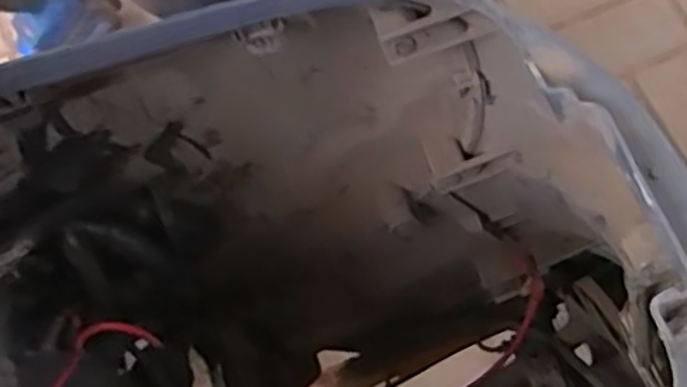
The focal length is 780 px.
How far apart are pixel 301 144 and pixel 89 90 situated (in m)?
0.12

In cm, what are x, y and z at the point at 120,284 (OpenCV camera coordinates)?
(-10.5, 4.5, 41.5)

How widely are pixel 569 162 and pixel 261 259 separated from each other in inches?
7.98

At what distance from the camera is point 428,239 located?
0.53 metres

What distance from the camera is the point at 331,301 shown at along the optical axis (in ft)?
1.83

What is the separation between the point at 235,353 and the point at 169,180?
0.13 metres

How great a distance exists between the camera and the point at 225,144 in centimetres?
42.2

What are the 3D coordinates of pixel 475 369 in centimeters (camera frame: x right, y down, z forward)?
(13.9, 18.4, 81.1)

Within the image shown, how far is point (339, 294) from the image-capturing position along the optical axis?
1.821 feet

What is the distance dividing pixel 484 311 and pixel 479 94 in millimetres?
257

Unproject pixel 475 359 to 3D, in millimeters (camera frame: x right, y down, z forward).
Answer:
(139, 174, 812)

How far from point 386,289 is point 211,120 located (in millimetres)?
218

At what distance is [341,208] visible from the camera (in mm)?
488

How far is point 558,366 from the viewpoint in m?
0.53

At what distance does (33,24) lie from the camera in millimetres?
1005

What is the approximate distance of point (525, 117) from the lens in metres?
0.40

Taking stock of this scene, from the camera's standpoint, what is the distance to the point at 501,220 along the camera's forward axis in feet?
1.71
